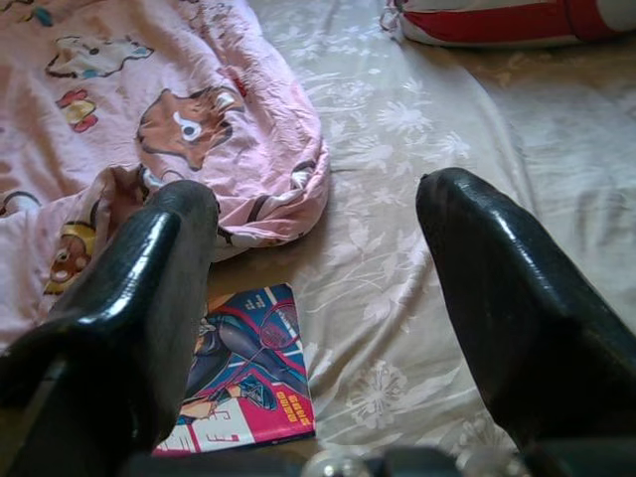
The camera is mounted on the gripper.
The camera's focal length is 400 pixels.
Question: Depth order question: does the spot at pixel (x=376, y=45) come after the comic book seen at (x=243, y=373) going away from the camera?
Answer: Yes

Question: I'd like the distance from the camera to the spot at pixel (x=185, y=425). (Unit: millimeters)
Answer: ~340 millimeters

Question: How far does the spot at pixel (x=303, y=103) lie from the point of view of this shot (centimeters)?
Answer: ~60.8 centimeters

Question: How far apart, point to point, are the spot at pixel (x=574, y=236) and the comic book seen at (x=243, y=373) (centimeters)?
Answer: ~41.6 centimeters

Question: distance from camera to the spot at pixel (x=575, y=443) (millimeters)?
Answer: ~48 millimeters

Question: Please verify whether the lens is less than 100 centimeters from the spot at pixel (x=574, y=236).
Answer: Yes

